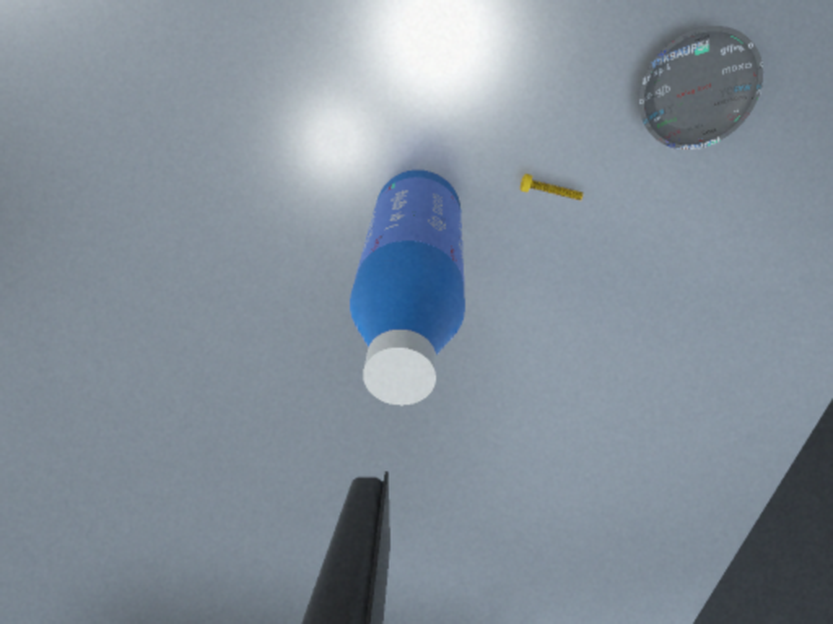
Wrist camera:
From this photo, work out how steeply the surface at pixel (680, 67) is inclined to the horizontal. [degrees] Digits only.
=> 0
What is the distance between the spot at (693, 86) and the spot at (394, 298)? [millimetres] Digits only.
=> 226
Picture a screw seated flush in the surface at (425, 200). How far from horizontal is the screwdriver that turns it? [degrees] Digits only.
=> 0
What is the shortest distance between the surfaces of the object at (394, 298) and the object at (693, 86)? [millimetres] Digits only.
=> 118
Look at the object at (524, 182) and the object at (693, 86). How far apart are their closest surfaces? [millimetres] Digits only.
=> 51
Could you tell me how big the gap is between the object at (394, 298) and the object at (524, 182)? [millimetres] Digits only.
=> 39
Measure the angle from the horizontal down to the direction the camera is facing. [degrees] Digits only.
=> 58
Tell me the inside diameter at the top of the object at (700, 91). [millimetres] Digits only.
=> 62
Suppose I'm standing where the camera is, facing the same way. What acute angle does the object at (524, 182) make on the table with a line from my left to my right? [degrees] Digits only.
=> 13
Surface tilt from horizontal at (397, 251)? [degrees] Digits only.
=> 89
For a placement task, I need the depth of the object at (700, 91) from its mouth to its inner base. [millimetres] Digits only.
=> 8
